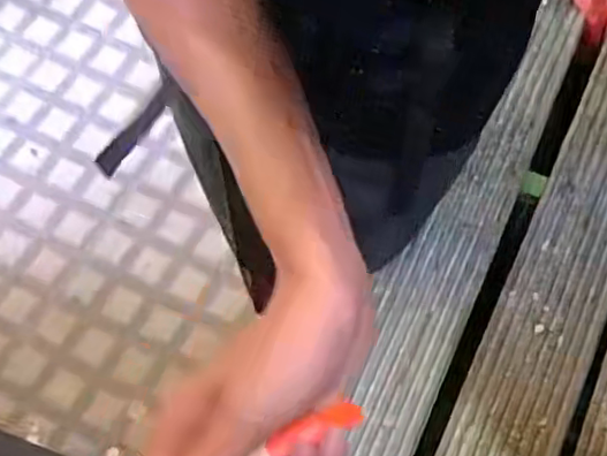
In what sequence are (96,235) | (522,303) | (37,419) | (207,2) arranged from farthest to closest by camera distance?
(96,235) > (37,419) > (522,303) > (207,2)

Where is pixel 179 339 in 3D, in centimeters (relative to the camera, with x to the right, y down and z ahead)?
(-23.9, 23.2, 144.6)

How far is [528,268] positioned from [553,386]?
0.159m

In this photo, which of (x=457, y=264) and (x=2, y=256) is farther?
(x=2, y=256)

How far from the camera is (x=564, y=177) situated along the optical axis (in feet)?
2.862

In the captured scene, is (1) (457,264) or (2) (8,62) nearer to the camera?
(1) (457,264)

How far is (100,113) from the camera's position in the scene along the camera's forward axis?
1.752m

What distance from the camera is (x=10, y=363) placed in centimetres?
150.9

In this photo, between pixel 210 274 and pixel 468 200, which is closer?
pixel 468 200

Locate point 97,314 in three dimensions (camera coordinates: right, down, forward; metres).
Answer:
(-0.410, 0.189, 1.525)

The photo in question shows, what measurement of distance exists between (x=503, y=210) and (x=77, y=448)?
951 millimetres

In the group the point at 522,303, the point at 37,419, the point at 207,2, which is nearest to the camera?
the point at 207,2

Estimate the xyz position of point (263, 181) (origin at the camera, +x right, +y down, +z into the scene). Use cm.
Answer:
(-1.7, -2.4, 36.6)

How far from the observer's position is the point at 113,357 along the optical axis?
57.55 inches

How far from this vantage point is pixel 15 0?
200.9 cm

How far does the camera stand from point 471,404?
2.553 ft

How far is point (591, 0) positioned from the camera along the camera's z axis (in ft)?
3.222

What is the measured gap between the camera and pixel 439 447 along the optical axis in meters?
0.769

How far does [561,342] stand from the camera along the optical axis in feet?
2.559

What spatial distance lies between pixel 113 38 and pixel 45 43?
193 millimetres

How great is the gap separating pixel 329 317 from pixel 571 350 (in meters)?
0.574

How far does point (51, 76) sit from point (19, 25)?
223 millimetres

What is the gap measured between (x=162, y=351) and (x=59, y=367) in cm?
21.3
